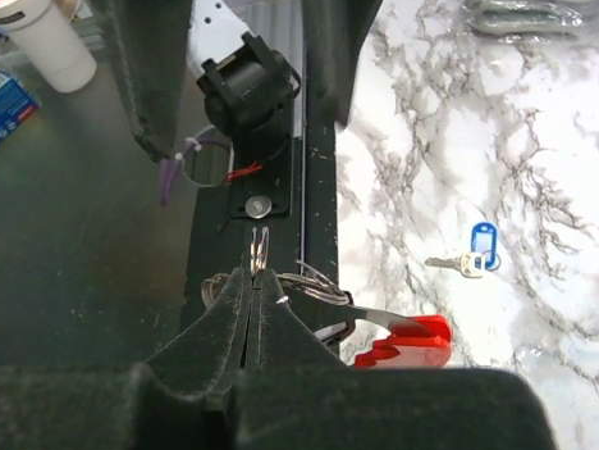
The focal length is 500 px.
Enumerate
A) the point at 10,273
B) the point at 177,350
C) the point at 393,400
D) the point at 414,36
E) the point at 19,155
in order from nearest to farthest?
the point at 393,400, the point at 177,350, the point at 10,273, the point at 414,36, the point at 19,155

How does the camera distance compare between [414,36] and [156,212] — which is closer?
[156,212]

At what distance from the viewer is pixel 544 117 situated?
1.787ft

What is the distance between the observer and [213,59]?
1.530 ft

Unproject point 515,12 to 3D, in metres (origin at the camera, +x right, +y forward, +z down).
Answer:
(0.253, 0.592, -0.249)

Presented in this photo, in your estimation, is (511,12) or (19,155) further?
(19,155)

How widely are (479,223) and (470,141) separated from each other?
0.10m

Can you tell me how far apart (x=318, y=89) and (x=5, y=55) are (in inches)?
36.13

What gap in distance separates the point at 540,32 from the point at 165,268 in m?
0.51

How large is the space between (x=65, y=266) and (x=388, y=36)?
0.50 metres

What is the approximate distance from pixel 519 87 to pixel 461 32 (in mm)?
116

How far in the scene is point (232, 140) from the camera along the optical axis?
56.7 cm

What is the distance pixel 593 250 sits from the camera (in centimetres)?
46.2

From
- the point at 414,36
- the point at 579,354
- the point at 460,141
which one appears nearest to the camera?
the point at 579,354

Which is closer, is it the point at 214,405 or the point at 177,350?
the point at 214,405

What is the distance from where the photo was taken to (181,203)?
1.934 feet

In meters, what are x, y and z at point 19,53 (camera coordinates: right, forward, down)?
(-0.479, 0.826, -0.293)

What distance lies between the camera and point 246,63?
18.73 inches

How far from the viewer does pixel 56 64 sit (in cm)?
69.7

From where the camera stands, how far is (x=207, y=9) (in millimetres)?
459

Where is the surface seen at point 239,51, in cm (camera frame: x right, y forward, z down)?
(-5.7, 47.3, -16.5)

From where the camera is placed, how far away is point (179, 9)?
155 millimetres

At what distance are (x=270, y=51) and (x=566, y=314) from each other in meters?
0.35
